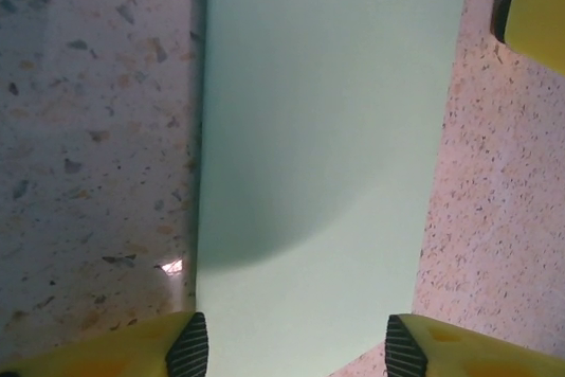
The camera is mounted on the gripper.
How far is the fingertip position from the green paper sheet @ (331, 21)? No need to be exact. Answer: ~8 centimeters
